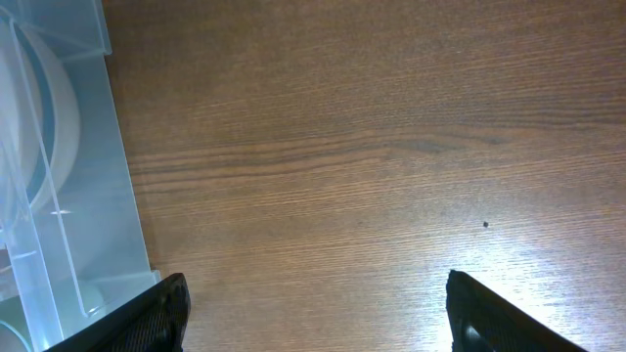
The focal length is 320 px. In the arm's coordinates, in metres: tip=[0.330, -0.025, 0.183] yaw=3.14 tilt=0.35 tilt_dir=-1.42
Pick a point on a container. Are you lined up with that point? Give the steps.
Container: pixel (74, 267)
Going straight down, the gripper lands at: (323, 196)
Error right in the picture: about -0.242 m
Error up in the picture: about -0.074 m
Picture right, in the arm's axes = (cos(yaw), sin(yaw)) = (cos(3.14), sin(3.14)) = (-1.000, 0.002)
Picture up, in the arm's axes = (-sin(yaw), cos(yaw)) = (-0.002, -1.000)
Move = error right * picture right + error up * picture up = -0.242 * (-1.000, 0.002) + (-0.074) * (-0.002, -1.000) = (0.242, 0.074) m
Target = tip + move = (0.330, -0.025) + (0.242, 0.074) = (0.572, 0.049) m
Distance to move = sqrt(0.242^2 + 0.074^2) = 0.253 m
Lined up (within 0.02 m)? 0.253 >= 0.02, so no
